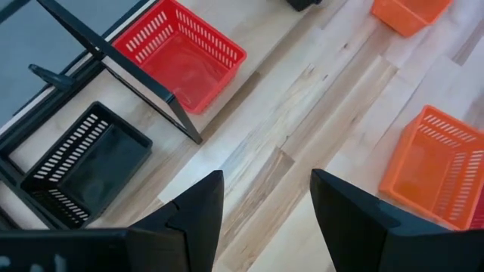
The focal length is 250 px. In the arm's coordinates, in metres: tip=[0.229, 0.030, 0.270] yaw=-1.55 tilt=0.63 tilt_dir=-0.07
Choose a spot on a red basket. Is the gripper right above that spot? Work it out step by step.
Red basket: at (181, 52)
Where the gripper would land: (240, 200)
Gap right in the image ≈ -0.095 m
Gap up in the image ≈ 0.229 m
Image right, in the arm's axes = (cos(yaw), sin(yaw)) = (cos(-1.55), sin(-1.55)) = (0.021, -1.000)
Image up, in the arm's axes = (-sin(yaw), cos(yaw)) = (1.000, 0.021)
Move = gap right · image right + gap up · image up = -0.095 · (0.021, -1.000) + 0.229 · (1.000, 0.021) = (0.227, 0.100) m
New position = tip + move = (0.229, 0.030) + (0.227, 0.100) = (0.456, 0.130) m
Distance to move = √(0.227² + 0.100²) = 0.248 m
Lined up (within 0.02 m)? 0.248 ≥ 0.02, so no
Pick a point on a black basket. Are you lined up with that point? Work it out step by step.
Black basket: at (83, 163)
Where the gripper would land: (240, 200)
Gap right in the image ≈ -0.251 m
Gap up in the image ≈ 0.058 m
Image right, in the arm's axes = (cos(yaw), sin(yaw)) = (cos(-1.55), sin(-1.55)) = (0.021, -1.000)
Image up, in the arm's axes = (-sin(yaw), cos(yaw)) = (1.000, 0.021)
Move = gap right · image right + gap up · image up = -0.251 · (0.021, -1.000) + 0.058 · (1.000, 0.021) = (0.053, 0.252) m
New position = tip + move = (0.229, 0.030) + (0.053, 0.252) = (0.282, 0.282) m
Distance to move = √(0.053² + 0.252²) = 0.258 m
Lined up (within 0.02 m)? 0.258 ≥ 0.02, so no
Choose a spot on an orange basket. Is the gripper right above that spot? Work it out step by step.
Orange basket: at (438, 174)
Where the gripper would land: (240, 200)
Gap right in the image ≈ 0.328 m
Gap up in the image ≈ 0.039 m
Image right, in the arm's axes = (cos(yaw), sin(yaw)) = (cos(-1.55), sin(-1.55)) = (0.021, -1.000)
Image up, in the arm's axes = (-sin(yaw), cos(yaw)) = (1.000, 0.021)
Move = gap right · image right + gap up · image up = 0.328 · (0.021, -1.000) + 0.039 · (1.000, 0.021) = (0.046, -0.327) m
New position = tip + move = (0.229, 0.030) + (0.046, -0.327) = (0.275, -0.297) m
Distance to move = √(0.046² + (-0.327)²) = 0.330 m
Lined up (within 0.02 m)? 0.330 ≥ 0.02, so no
